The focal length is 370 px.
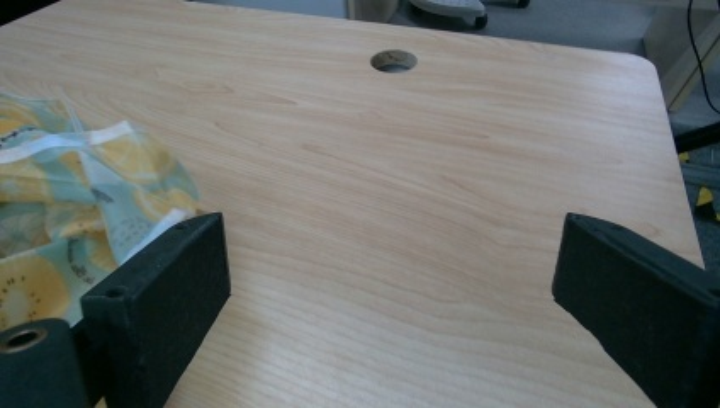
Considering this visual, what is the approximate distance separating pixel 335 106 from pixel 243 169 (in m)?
0.106

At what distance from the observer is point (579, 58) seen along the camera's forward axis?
14.72 inches

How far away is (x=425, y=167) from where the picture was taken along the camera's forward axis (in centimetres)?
28.0

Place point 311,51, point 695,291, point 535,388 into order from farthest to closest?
point 311,51 > point 535,388 > point 695,291

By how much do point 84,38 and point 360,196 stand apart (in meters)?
0.460

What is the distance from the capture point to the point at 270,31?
0.454m

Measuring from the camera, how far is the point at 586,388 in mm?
176

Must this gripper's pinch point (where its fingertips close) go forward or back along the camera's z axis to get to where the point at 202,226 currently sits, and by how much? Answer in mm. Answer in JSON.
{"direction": "back", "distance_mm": 29}

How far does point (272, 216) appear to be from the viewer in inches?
10.09

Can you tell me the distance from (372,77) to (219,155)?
0.553ft

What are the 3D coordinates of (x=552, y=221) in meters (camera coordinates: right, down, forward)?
(0.127, 0.012, 0.241)

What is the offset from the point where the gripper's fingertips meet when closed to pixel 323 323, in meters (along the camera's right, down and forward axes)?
(-0.029, 0.060, 0.091)

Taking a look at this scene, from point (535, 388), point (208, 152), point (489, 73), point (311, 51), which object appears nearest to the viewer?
point (535, 388)

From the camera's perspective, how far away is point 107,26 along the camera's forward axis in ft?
1.622

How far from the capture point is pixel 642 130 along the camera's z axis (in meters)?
0.296

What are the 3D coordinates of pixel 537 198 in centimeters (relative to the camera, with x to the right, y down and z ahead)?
(12.4, -0.4, 25.6)

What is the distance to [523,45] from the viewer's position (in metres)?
0.400

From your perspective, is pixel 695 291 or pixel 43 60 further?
pixel 43 60

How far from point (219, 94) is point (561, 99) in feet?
1.055

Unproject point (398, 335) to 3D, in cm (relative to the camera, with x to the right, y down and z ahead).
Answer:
(2.1, 7.1, 19.7)

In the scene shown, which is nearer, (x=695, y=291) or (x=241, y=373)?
(x=695, y=291)

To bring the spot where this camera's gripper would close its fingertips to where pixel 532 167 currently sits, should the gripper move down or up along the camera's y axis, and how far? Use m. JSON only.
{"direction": "up", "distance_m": 0.034}

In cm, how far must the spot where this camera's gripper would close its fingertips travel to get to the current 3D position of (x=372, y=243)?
12.6

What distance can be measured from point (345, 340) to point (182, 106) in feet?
0.921

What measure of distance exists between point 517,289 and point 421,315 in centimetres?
5.8

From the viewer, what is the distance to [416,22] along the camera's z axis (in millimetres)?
1725

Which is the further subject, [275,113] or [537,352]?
[275,113]
